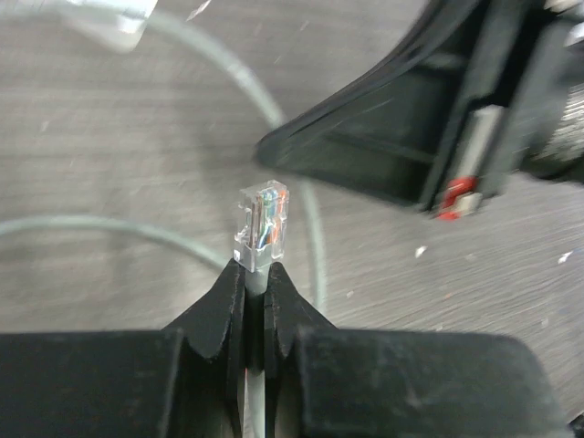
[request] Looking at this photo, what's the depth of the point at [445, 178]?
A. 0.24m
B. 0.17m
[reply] B
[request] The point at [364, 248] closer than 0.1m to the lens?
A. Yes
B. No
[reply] B
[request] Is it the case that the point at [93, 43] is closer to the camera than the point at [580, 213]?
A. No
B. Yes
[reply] B
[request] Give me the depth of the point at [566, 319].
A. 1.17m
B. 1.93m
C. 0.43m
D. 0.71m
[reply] C
